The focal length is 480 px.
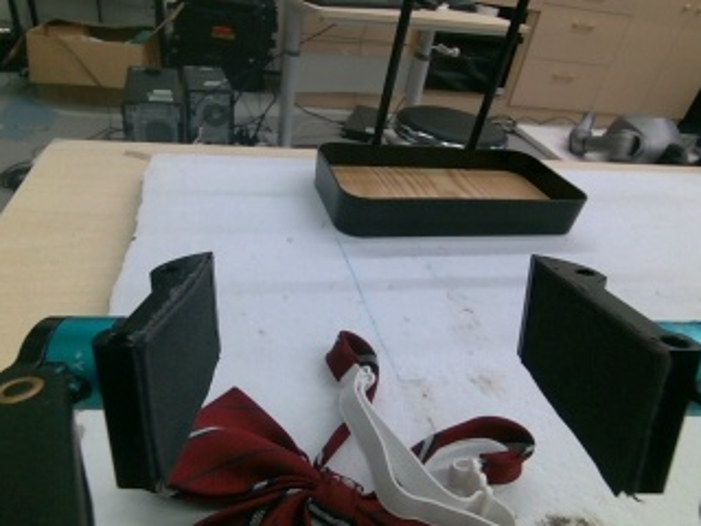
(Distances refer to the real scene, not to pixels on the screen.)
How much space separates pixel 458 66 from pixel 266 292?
2.932 m

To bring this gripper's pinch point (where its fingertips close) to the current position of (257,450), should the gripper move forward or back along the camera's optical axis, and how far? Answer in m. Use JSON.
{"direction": "forward", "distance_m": 0.048}

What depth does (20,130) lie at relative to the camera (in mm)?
1852

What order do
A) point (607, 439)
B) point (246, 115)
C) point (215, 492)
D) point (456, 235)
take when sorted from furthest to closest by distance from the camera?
1. point (246, 115)
2. point (456, 235)
3. point (215, 492)
4. point (607, 439)

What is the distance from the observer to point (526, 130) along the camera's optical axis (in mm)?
2809

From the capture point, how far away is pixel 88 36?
2131 millimetres

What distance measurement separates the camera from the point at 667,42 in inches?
116.83

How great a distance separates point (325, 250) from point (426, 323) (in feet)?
0.267

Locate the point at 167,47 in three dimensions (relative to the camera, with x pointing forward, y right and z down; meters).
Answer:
(2.464, -0.979, -1.154)

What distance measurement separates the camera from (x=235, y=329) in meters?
0.237

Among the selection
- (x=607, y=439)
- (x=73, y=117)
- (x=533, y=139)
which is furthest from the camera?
(x=533, y=139)

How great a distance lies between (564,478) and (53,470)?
0.674ft

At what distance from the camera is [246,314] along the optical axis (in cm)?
24.7

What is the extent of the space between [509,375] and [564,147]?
8.883 feet

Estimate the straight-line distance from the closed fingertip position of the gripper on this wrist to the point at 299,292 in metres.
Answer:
0.160

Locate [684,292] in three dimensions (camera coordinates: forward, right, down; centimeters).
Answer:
(34.1, 23.1, 2.0)

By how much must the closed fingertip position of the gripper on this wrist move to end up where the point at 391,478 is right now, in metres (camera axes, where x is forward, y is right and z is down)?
(0.045, 0.009, 0.065)

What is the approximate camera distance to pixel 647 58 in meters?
3.001

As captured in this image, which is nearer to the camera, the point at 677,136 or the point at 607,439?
the point at 607,439

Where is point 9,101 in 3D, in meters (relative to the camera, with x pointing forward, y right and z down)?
(2.068, -1.565, -0.741)

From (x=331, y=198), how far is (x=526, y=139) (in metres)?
2.701

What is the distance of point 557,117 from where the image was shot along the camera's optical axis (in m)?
3.087

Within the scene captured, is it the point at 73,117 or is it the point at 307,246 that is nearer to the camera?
the point at 307,246

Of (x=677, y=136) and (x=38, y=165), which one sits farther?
(x=677, y=136)

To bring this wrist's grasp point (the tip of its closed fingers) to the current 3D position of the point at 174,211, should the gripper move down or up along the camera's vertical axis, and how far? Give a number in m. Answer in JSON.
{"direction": "up", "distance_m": 0.041}

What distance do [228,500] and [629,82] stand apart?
3624 millimetres

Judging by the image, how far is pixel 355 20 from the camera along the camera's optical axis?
134.4 centimetres
